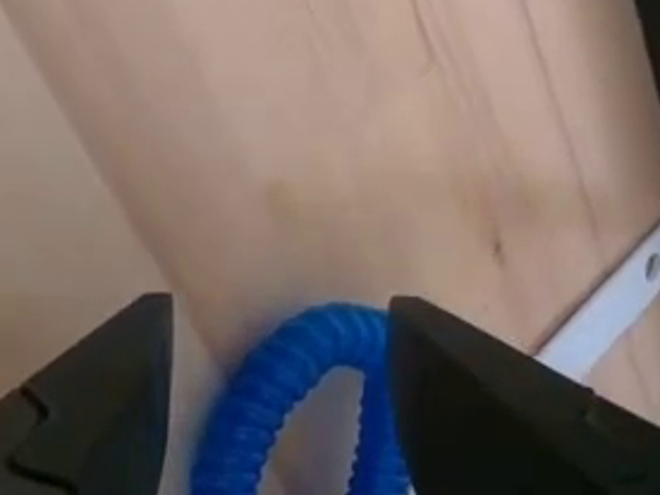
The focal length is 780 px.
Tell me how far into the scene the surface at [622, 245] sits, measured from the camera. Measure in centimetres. 19.7 centimeters
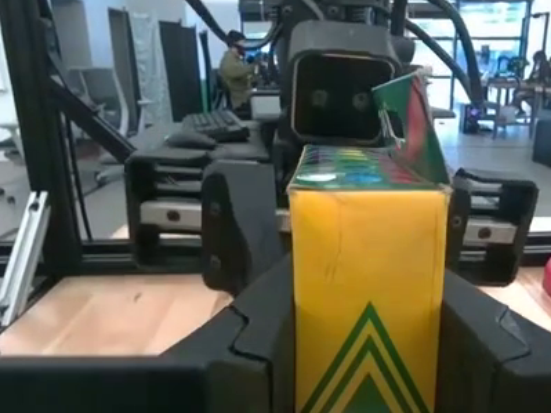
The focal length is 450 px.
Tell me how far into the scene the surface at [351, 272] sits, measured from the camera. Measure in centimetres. 7.7 centimeters
